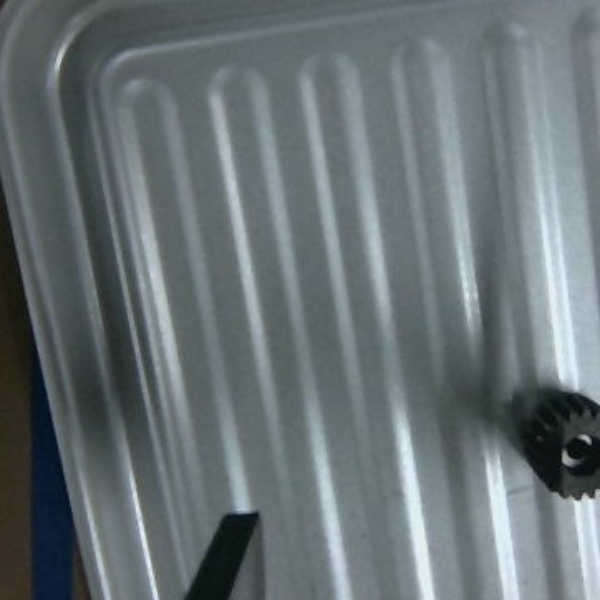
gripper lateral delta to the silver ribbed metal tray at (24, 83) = 9 cm left
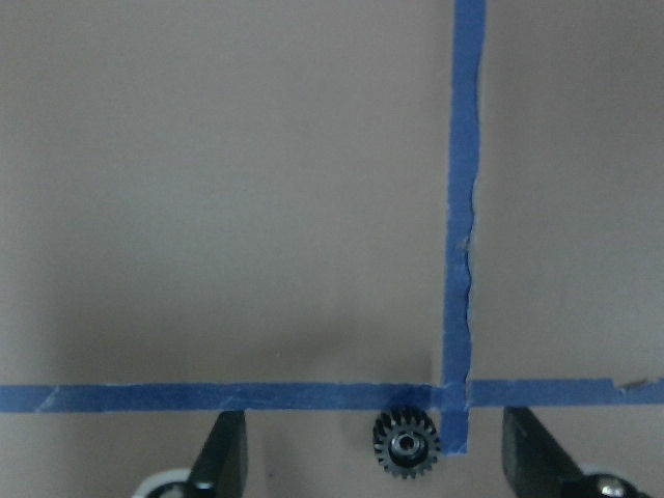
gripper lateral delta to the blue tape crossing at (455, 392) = 3 cm right
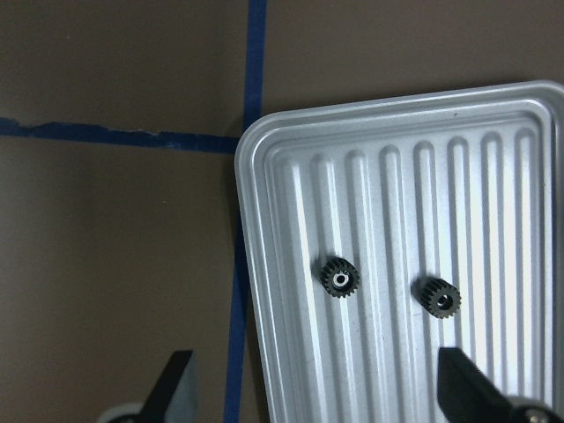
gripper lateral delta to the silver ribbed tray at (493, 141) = 11 cm right
